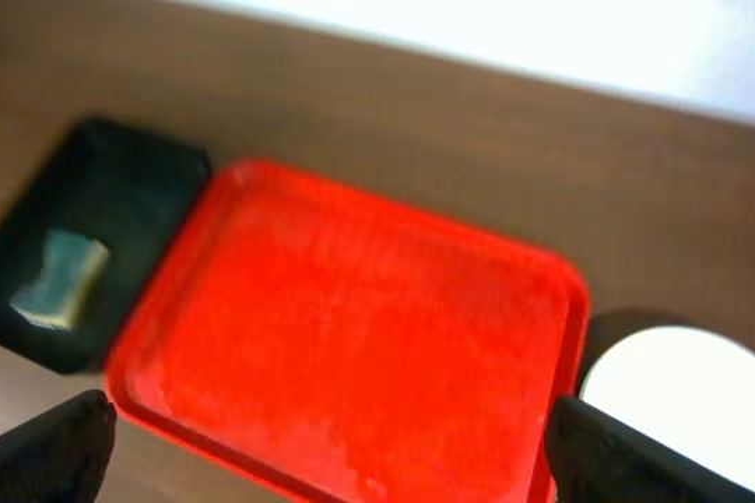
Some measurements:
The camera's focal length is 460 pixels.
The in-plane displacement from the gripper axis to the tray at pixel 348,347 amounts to 0.019 meters to the right and 0.197 meters down.
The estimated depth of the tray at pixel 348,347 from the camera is 0.440 meters.
